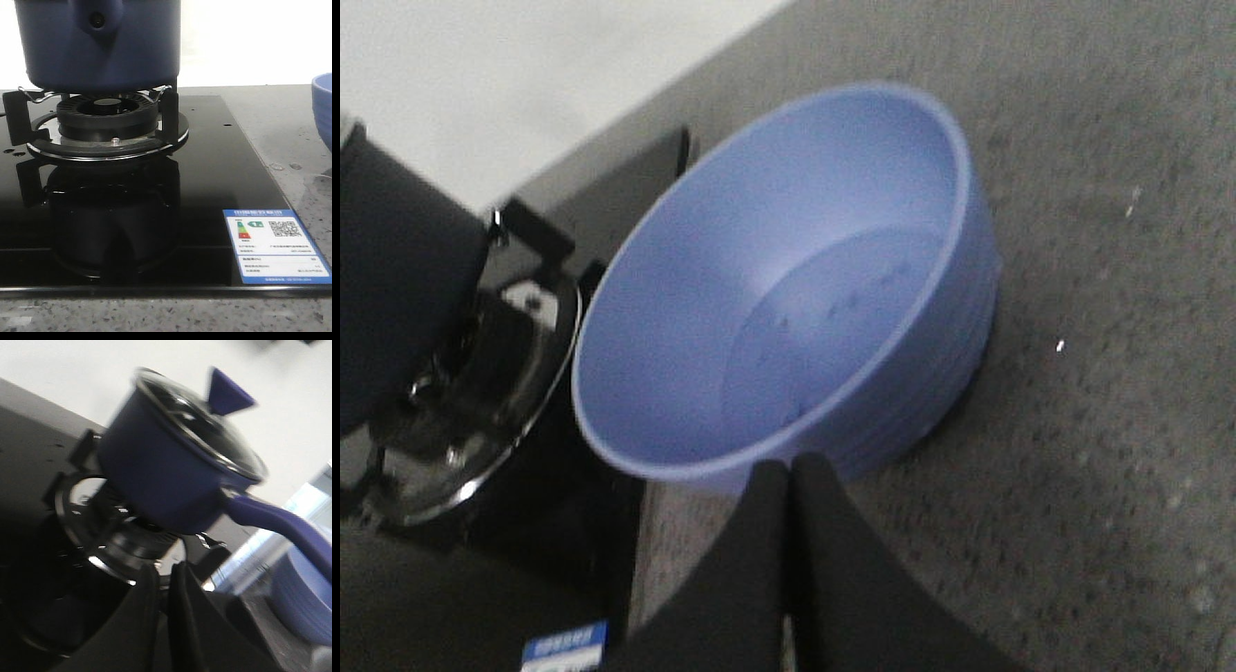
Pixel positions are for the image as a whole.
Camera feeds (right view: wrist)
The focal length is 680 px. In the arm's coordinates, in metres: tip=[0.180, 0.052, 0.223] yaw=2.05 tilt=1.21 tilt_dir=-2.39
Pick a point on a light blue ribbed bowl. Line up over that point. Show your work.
Light blue ribbed bowl: at (788, 294)
Spot straight below the gripper: (1016, 651)
Gap right in the image ≈ -0.049 m
Gap up in the image ≈ 0.138 m
Image right, in the arm's axes = (cos(yaw), sin(yaw)) = (cos(2.05), sin(2.05)) = (-0.461, 0.887)
Image up, in the arm's axes = (-sin(yaw), cos(yaw)) = (-0.887, -0.461)
Move = gap right × image right + gap up × image up = -0.049 × (-0.461, 0.887) + 0.138 × (-0.887, -0.461) = (-0.100, -0.107) m
New position = tip + move = (0.180, 0.052) + (-0.100, -0.107) = (0.080, -0.055) m
Length of the move = √((-0.100)² + (-0.107)²) = 0.146 m
Lined up already (within 0.02 m)? 0.146 ≥ 0.02, so no
